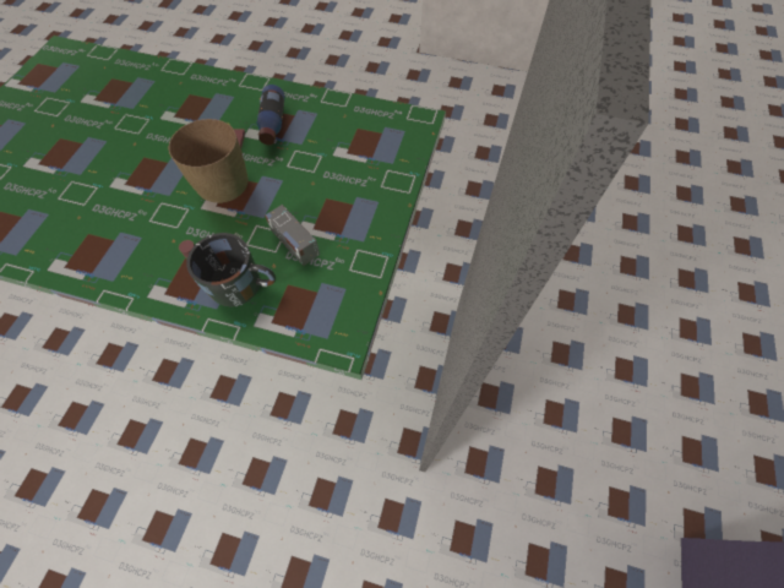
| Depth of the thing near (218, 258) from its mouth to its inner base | 2.7 in |
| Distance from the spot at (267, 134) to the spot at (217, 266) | 10.7 in |
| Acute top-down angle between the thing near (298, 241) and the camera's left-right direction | 49° |
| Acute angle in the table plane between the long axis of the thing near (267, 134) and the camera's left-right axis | 89° |
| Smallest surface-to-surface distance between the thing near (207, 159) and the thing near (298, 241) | 3.7 in |
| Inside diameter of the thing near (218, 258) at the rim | 3.1 in |
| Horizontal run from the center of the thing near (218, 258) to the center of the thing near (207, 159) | 8.4 in |
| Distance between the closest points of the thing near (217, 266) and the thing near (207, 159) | 4.6 in |
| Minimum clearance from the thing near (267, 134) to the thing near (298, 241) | 6.7 in |
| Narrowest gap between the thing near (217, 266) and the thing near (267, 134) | 9.7 in |
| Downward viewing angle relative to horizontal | 62° |
